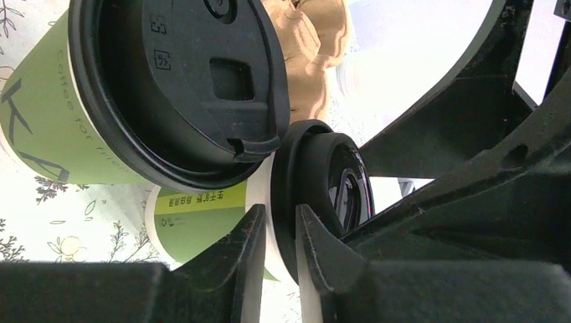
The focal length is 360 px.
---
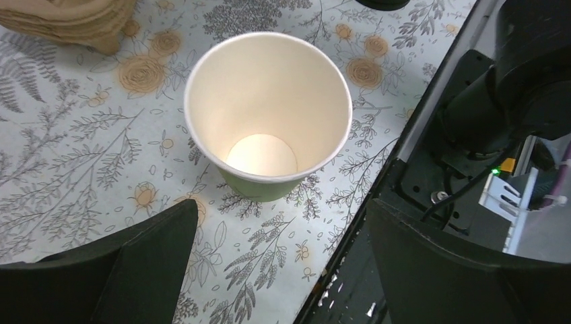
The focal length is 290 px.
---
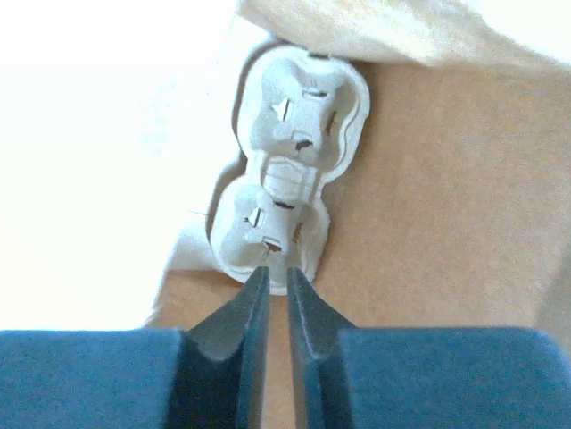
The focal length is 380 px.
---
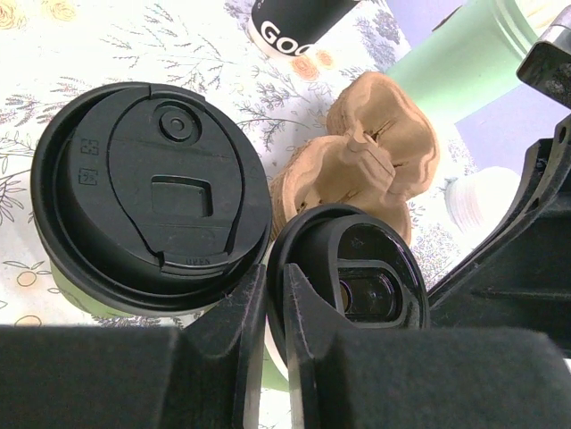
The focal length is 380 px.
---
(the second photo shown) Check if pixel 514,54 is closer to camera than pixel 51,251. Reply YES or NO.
YES.
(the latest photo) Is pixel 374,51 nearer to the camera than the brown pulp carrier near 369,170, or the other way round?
The brown pulp carrier near 369,170.
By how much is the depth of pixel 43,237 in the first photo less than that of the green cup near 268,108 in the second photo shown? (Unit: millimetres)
43 mm.
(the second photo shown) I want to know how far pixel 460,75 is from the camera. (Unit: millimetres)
304 mm.
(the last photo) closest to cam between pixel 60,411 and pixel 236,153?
Pixel 60,411.
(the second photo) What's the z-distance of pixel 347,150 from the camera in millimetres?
269 mm.
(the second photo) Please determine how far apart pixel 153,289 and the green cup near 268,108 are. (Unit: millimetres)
151 mm.
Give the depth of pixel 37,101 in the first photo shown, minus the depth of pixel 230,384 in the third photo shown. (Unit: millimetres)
60 mm.
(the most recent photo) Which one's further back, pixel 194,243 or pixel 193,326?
Pixel 194,243.
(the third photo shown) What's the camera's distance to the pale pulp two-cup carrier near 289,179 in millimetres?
372 mm.
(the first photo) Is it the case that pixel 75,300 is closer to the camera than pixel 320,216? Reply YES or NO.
YES.
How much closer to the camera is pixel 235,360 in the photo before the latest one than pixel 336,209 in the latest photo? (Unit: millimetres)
103 mm.
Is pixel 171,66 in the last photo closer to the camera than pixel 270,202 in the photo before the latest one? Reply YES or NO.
YES.
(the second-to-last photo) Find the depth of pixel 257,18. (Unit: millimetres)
321 mm.
